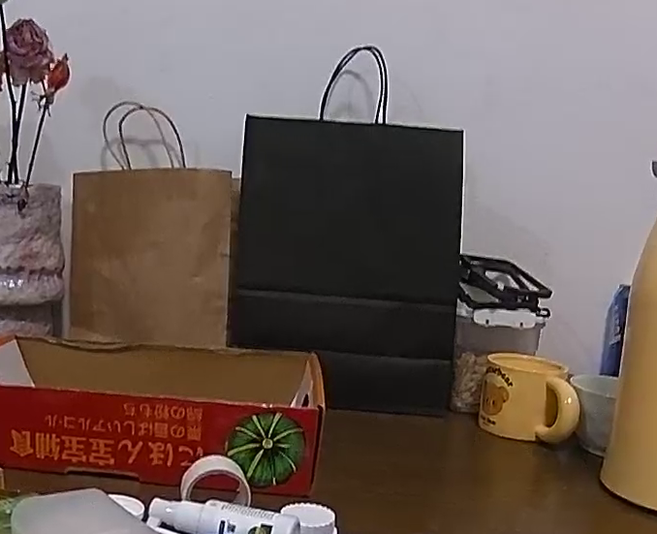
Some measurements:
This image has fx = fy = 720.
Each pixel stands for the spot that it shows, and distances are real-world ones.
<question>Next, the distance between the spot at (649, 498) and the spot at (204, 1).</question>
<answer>76.8 centimeters</answer>
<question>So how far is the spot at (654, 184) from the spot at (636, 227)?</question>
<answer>6.7 centimeters</answer>
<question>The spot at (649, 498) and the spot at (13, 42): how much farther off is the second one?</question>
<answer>15.5 centimeters</answer>
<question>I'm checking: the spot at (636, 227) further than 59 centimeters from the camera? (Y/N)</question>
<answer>Y</answer>
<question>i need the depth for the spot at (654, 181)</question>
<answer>93.6 centimeters</answer>
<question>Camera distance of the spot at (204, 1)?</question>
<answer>89.8 centimeters</answer>
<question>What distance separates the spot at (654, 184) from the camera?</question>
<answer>93.6 centimeters</answer>
